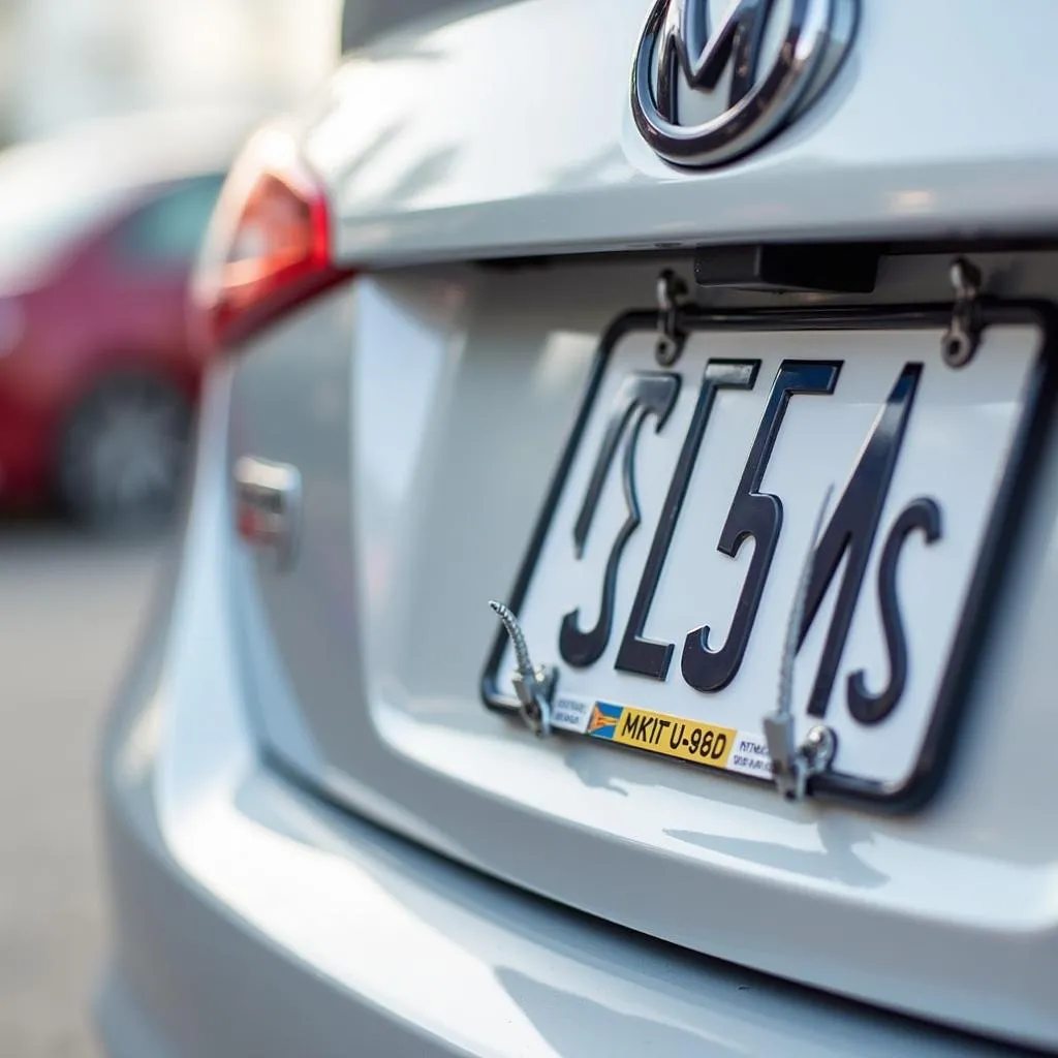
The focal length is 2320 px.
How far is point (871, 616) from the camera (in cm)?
147.7
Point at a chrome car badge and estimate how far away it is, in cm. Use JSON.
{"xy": [268, 505], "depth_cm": 190.6}
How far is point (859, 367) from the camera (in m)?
1.51
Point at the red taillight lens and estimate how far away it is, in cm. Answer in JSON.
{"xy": [262, 244], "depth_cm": 195.4}
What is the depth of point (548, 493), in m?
1.69
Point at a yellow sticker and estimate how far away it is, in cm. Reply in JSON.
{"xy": [663, 735], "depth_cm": 157.0}
